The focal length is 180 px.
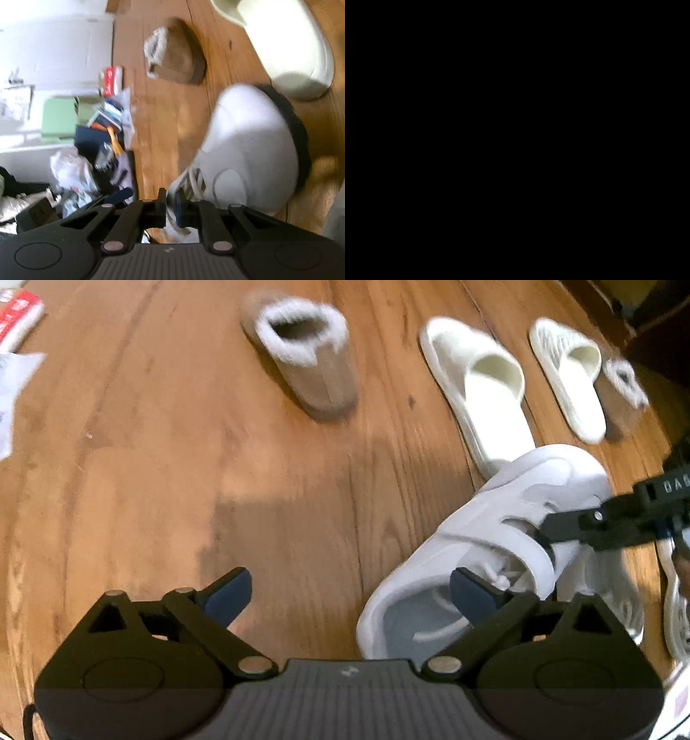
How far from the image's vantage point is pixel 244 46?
0.800ft

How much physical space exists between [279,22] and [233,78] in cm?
12.8

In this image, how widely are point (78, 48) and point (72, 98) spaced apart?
53.7 centimetres

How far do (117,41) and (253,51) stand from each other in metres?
1.34

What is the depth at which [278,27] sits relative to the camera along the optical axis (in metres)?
0.16

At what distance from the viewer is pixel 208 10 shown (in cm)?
30.9

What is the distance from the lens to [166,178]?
1.720 ft

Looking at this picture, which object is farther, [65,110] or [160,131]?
[65,110]

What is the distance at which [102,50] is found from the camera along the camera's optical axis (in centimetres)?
144.1

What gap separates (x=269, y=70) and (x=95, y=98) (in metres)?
1.08

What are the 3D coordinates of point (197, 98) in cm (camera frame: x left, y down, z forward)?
(-5.2, -8.5, 37.1)

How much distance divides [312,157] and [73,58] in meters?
1.68

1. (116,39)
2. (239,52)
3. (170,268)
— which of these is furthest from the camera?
(116,39)

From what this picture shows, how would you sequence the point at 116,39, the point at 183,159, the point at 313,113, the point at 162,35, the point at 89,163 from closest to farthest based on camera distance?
the point at 313,113
the point at 162,35
the point at 183,159
the point at 89,163
the point at 116,39

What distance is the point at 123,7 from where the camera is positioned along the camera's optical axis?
1.14m

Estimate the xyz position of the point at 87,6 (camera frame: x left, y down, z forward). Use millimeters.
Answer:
(799, -1284, 1276)

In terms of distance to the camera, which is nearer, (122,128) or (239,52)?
(239,52)

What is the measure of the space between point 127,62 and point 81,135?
52.2 centimetres

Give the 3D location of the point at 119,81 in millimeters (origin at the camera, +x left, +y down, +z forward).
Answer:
(308, -345, 1022)

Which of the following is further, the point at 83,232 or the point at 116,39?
the point at 116,39

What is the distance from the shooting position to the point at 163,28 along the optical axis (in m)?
0.32

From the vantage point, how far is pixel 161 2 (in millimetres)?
506

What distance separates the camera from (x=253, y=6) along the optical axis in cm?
18.3
